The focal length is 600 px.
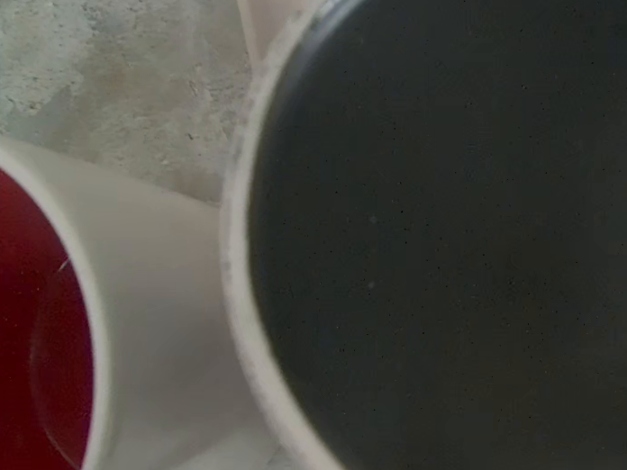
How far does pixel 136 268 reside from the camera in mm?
114

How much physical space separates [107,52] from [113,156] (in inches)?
1.15

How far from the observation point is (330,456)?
7.0 centimetres

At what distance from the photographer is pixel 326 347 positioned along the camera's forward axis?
0.240ft

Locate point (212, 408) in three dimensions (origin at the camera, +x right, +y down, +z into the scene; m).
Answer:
(-0.018, 0.032, 0.130)

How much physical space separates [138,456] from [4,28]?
0.157 m

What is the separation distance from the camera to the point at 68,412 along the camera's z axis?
194mm

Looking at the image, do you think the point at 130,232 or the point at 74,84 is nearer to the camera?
the point at 130,232

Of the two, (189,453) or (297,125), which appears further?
(189,453)

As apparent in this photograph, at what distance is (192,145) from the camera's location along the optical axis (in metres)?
0.195

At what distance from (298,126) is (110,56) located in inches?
5.78

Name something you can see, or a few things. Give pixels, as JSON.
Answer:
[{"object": "black mug", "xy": [568, 236]}]

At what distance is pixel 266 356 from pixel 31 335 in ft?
0.467

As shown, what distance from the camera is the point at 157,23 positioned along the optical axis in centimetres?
20.3

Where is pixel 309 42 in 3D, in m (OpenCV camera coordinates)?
(0.000, -0.021, 0.076)

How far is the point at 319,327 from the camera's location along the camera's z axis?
2.90 inches

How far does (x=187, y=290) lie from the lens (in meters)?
0.125

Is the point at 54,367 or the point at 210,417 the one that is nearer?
the point at 210,417
